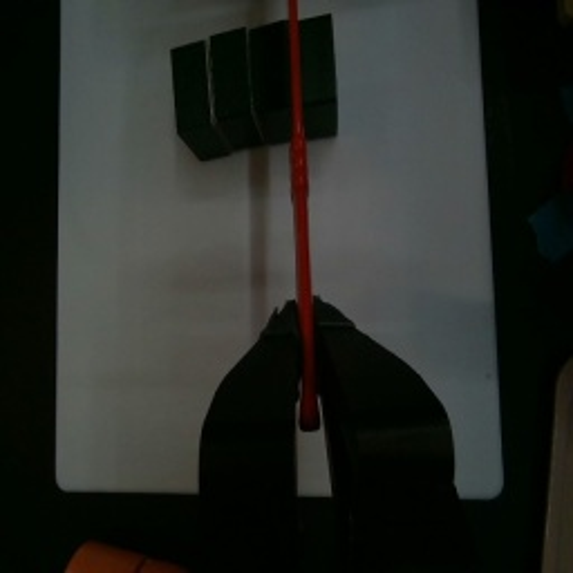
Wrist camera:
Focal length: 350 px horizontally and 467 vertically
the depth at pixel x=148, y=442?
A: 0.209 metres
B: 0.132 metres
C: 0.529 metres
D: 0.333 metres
A
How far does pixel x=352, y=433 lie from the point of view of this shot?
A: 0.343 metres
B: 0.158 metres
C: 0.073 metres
C
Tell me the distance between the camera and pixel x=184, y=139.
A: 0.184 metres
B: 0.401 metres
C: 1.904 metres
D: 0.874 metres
A
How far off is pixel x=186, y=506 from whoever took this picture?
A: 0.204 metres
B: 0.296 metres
A
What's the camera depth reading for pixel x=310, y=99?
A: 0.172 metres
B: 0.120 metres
A
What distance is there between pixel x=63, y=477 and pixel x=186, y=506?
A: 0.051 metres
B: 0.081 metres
B
